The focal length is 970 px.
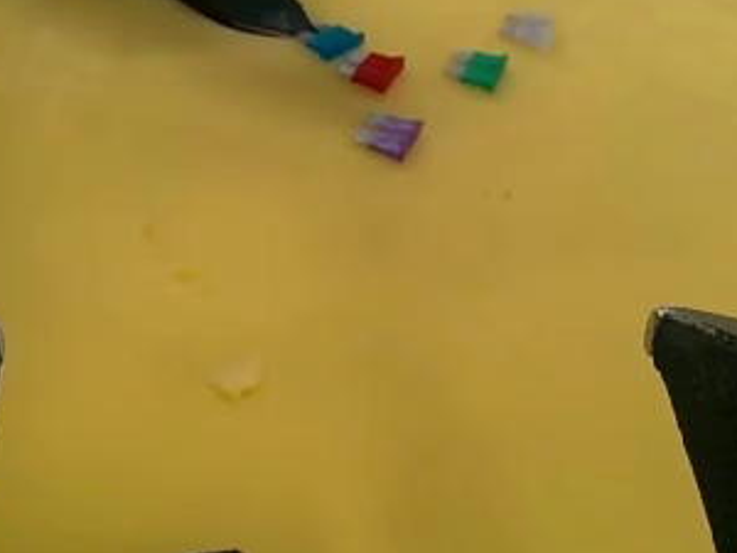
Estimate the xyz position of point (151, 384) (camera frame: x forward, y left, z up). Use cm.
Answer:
(23.9, 5.4, -2.7)

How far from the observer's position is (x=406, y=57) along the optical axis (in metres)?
0.353

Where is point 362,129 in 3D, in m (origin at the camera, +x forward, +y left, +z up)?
(0.321, 0.002, 0.048)

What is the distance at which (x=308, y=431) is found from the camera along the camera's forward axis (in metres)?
0.238

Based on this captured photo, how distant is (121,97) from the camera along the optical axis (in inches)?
12.30

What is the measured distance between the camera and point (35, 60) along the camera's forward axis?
12.53 inches

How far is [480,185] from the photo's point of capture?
0.312 m

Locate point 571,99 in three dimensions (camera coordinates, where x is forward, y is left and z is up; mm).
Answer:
(351, -71, 62)

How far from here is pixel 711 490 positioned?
0.099m

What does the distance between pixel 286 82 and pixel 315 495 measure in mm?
158

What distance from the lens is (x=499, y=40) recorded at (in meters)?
0.369

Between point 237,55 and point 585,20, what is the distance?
5.56 inches

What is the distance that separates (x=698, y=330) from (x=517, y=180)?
0.221m

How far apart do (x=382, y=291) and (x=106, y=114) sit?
0.109 meters

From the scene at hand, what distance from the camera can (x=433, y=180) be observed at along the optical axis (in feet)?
1.017

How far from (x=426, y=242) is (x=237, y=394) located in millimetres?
80

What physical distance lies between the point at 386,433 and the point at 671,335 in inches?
5.59

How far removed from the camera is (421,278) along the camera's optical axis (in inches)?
11.04

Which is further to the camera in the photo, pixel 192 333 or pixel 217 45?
pixel 217 45
